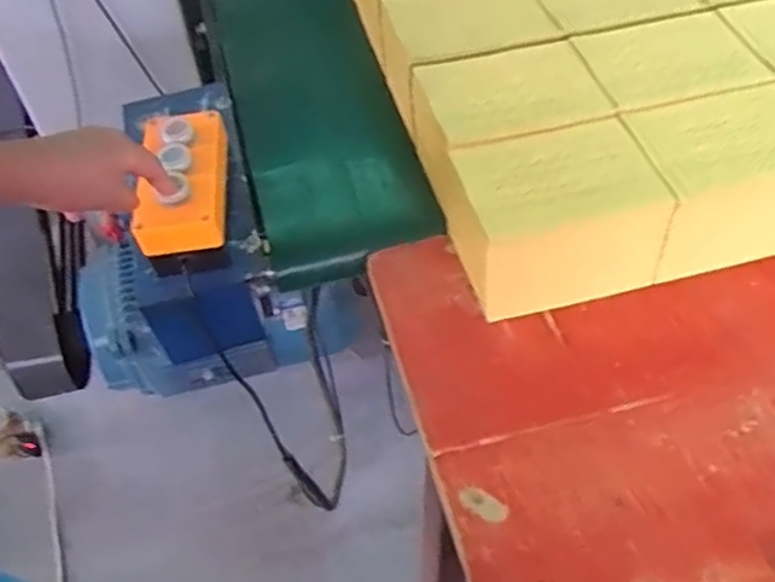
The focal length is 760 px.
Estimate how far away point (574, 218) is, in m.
0.632
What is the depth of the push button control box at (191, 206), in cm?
68.9
